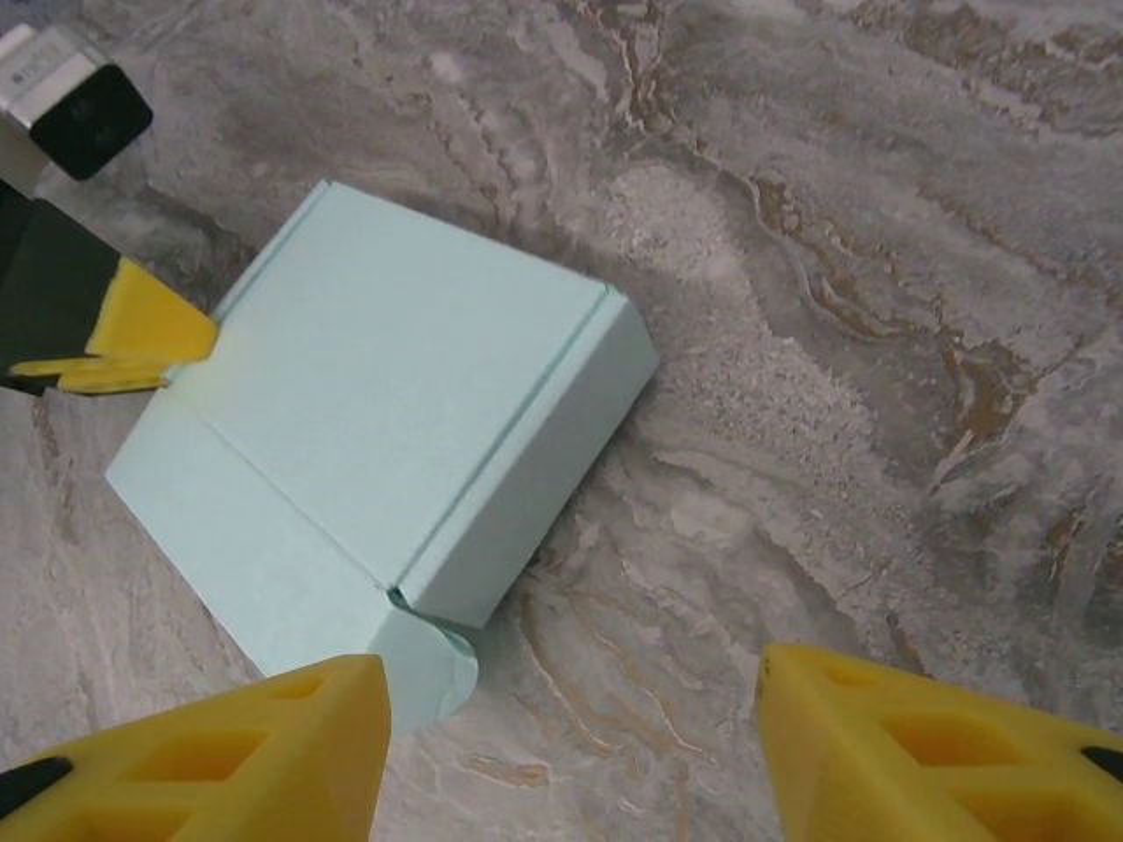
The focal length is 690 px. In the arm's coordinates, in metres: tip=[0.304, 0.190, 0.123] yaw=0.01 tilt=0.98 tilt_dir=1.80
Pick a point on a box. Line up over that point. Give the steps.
Box: pixel (404, 404)
Going straight down, the gripper lands at: (698, 737)
Offset right in the image ≈ -0.067 m
Offset up in the image ≈ 0.088 m
Image right, in the arm's axes = (cos(yaw), sin(yaw)) = (cos(0.01), sin(0.01)) = (1.000, 0.010)
Image up, in the arm's axes = (-sin(yaw), cos(yaw)) = (-0.010, 1.000)
Move = offset right · image right + offset up · image up = -0.067 · (1.000, 0.010) + 0.088 · (-0.010, 1.000) = (-0.068, 0.087) m
New position = tip + move = (0.304, 0.190) + (-0.068, 0.087) = (0.236, 0.277) m
Length of the move = √((-0.068)² + 0.087²) = 0.110 m
Lined up to begin with (within 0.02 m)? 0.110 ≥ 0.02, so no
